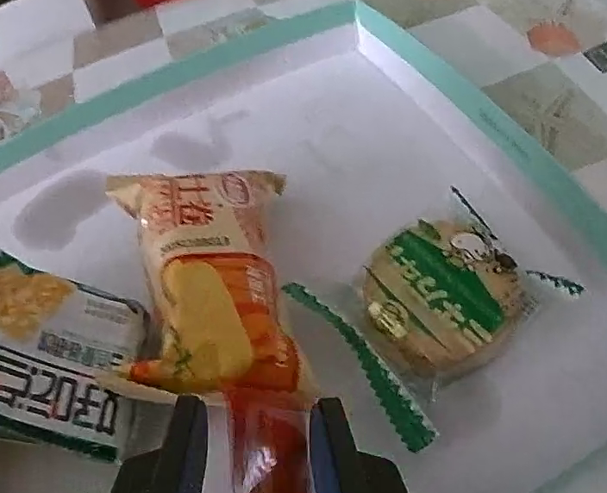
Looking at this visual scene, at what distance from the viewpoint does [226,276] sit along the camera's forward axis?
0.480 ft

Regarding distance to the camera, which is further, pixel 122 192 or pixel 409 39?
pixel 409 39

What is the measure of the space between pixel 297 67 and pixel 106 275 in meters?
0.146

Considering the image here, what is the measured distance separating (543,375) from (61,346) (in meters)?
0.154

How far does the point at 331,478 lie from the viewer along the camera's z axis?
0.093m

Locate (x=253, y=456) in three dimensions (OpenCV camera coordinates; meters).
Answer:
(-0.012, 0.053, 0.126)

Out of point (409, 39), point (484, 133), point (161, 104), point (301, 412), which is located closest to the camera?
point (301, 412)

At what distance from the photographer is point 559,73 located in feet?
0.792

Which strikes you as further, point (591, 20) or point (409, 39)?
point (591, 20)

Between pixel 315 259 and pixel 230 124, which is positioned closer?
pixel 315 259

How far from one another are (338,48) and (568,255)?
6.38 inches

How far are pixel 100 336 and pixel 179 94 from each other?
144 millimetres

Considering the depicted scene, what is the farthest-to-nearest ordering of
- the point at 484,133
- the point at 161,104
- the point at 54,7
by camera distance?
the point at 54,7 > the point at 161,104 > the point at 484,133

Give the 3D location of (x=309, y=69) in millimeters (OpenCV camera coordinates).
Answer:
(4, -94, 270)

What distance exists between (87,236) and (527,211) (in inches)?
7.29

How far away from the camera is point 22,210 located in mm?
238

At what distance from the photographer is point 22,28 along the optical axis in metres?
0.342

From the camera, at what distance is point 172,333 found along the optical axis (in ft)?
0.449

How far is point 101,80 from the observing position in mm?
291

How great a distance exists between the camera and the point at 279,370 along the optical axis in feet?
0.461

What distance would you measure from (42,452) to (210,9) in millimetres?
283

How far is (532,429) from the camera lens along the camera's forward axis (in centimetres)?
14.9

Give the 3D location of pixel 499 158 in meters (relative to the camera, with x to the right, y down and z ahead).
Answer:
(0.080, -0.036, 0.204)
